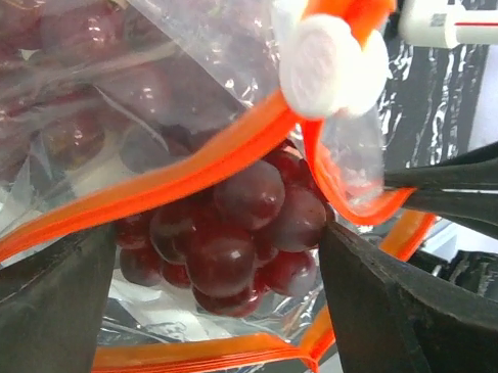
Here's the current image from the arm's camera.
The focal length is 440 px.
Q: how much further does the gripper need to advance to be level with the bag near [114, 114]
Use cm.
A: 0.9 centimeters
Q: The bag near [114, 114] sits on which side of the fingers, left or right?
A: left
